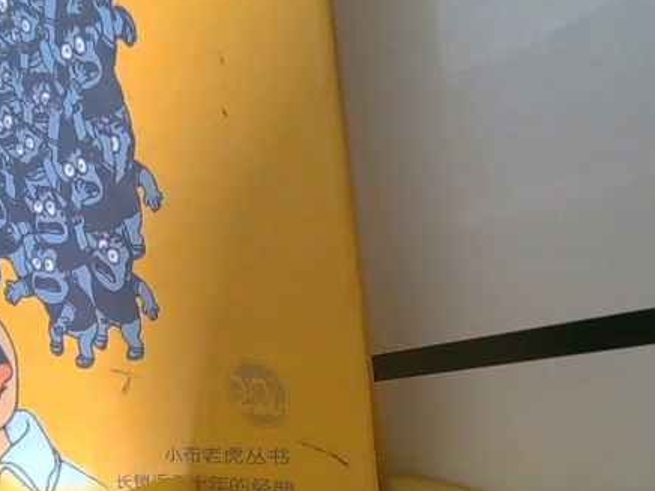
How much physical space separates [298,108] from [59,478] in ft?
0.241

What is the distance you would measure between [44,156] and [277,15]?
0.140 ft

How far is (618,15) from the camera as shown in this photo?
0.064 metres

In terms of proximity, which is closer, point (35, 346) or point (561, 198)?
point (561, 198)

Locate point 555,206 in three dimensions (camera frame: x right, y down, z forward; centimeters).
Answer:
(2.6, -0.4, 7.1)

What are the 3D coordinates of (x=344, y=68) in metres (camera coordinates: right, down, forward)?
(0.002, -0.023, 0.081)

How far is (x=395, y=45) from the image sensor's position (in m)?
0.077

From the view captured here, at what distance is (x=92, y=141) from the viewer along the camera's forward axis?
0.288 feet

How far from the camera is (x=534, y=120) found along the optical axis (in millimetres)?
70

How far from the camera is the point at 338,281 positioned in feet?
0.253

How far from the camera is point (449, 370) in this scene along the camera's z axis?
3.25 inches

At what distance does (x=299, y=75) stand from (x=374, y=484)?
2.15 inches

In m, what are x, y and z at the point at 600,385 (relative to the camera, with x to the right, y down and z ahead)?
(0.032, 0.017, 0.072)

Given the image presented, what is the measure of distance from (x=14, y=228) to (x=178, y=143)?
0.109ft

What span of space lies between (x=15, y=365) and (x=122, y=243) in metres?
0.031

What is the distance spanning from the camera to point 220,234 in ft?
0.268

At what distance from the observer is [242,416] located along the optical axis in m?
0.082

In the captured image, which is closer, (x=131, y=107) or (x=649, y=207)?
(x=649, y=207)

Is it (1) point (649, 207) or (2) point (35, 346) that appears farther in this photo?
(2) point (35, 346)

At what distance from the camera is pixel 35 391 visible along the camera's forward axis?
9.4 centimetres
